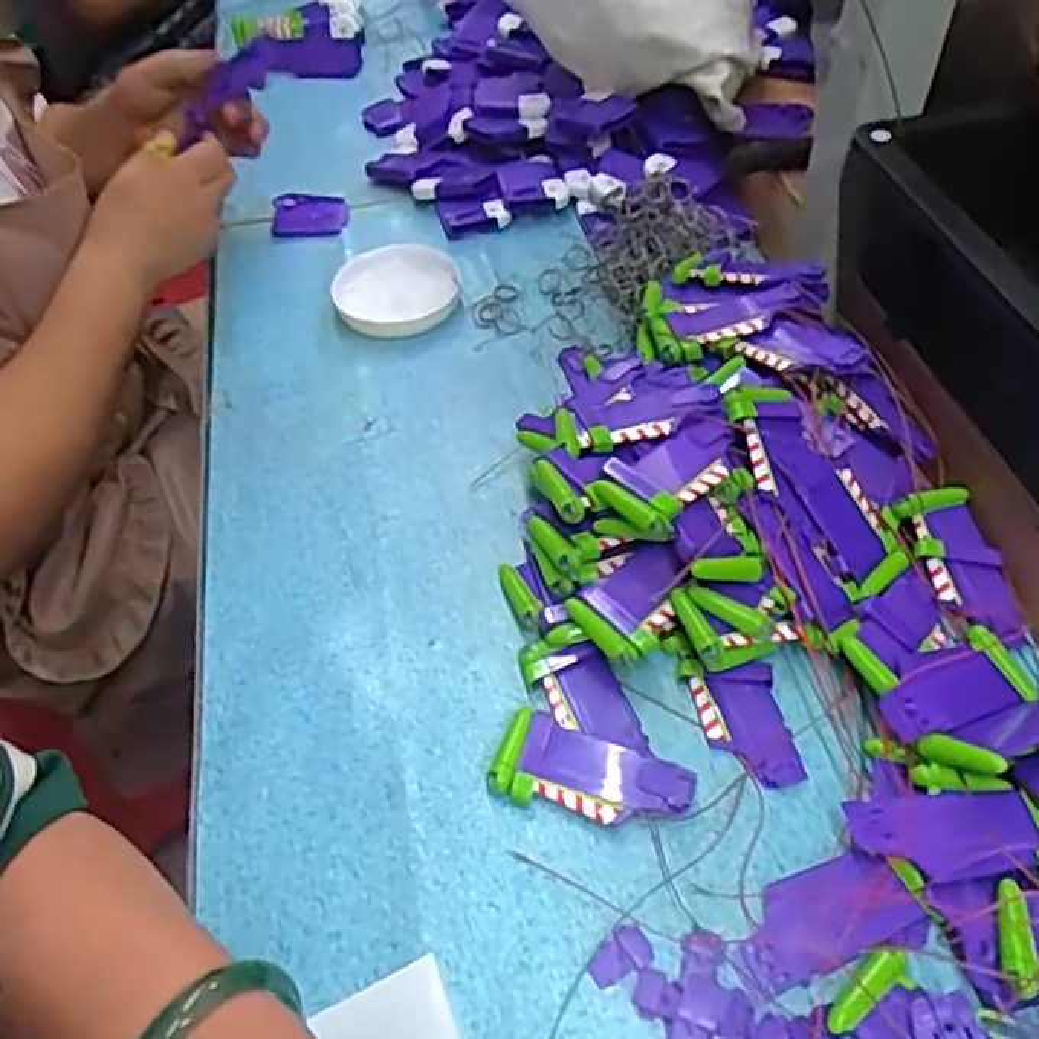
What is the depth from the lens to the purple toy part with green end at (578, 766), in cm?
40.9
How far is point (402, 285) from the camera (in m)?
0.64
